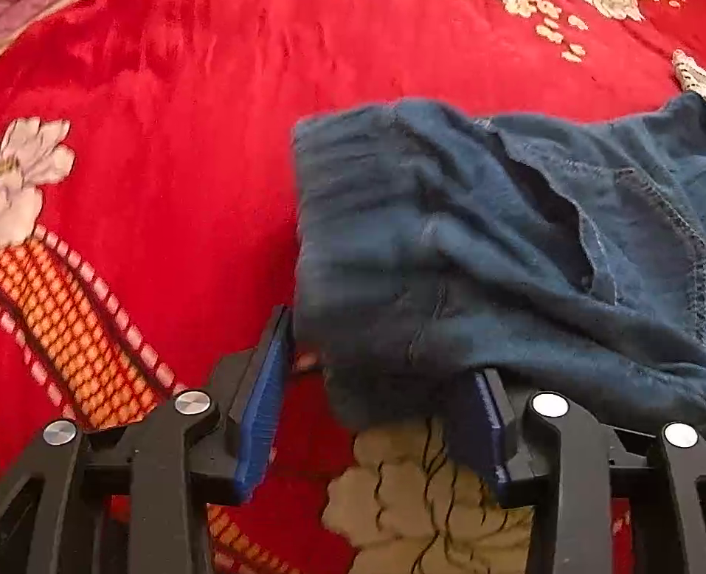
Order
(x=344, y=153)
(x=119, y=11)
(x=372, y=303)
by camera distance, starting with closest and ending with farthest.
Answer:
(x=372, y=303) < (x=344, y=153) < (x=119, y=11)

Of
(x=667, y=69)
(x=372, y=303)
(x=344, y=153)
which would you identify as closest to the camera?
(x=372, y=303)

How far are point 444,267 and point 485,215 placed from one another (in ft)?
0.07

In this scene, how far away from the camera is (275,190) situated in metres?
0.19

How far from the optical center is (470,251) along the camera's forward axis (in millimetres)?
115

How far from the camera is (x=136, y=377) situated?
0.14 m

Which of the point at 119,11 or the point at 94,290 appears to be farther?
the point at 119,11

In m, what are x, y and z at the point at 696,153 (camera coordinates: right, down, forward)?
(0.217, -0.074, 0.217)

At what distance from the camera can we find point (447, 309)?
4.32 inches

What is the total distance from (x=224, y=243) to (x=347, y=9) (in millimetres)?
209

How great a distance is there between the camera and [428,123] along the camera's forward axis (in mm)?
140

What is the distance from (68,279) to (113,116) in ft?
0.34

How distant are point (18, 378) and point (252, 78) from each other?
195 millimetres

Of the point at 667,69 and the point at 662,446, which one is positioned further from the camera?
the point at 667,69

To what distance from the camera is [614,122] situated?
0.21 m

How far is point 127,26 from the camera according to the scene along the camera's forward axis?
0.808ft

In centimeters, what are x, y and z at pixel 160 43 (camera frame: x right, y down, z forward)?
(-12.7, -15.2, 24.2)

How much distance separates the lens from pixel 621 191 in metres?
0.18

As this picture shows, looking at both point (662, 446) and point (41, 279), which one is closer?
point (662, 446)

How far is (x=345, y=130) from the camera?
0.468ft

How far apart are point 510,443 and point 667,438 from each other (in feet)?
0.10

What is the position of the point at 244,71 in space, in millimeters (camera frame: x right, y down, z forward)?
(-63, -121, 233)

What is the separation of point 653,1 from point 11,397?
0.67 m
